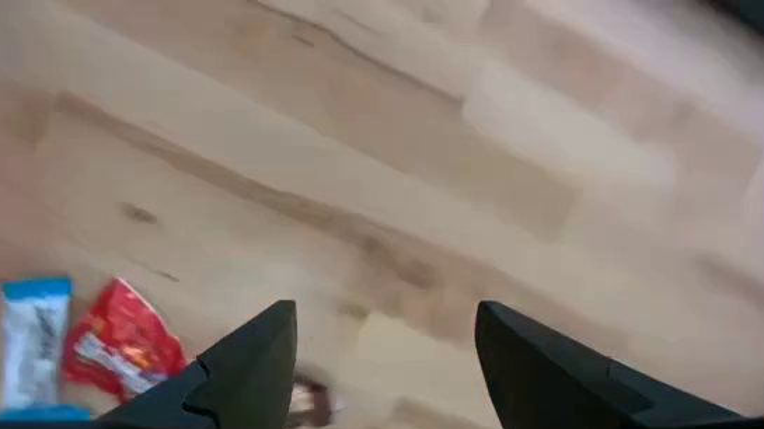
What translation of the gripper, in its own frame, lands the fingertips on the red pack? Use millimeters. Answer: 146 to the left, 95 down and 129 forward
